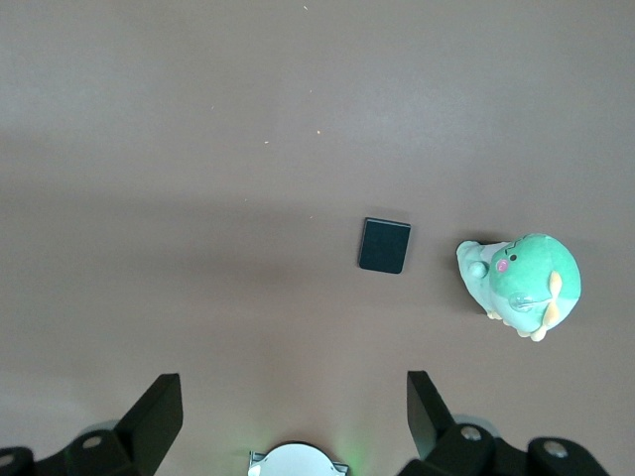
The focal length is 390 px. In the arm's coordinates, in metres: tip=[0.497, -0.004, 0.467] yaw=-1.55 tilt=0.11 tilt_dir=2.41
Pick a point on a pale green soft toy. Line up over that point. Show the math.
Pale green soft toy: at (523, 280)
Spot straight below the gripper: (332, 218)
Offset right in the image ≈ 0.234 m
Offset up in the image ≈ -0.049 m
Image right, in the arm's axes = (cos(yaw), sin(yaw)) = (cos(-1.55), sin(-1.55)) = (0.021, -1.000)
Image up, in the arm's axes = (-sin(yaw), cos(yaw)) = (1.000, 0.021)
Move = offset right · image right + offset up · image up = 0.234 · (0.021, -1.000) + (-0.049) · (1.000, 0.021) = (-0.044, -0.235) m
Goal = tip + move = (0.497, -0.004) + (-0.044, -0.235) = (0.453, -0.239) m
Distance to move = √((-0.044)² + (-0.235)²) = 0.239 m
Lined up before moving (within 0.02 m)? 0.239 ≥ 0.02, so no
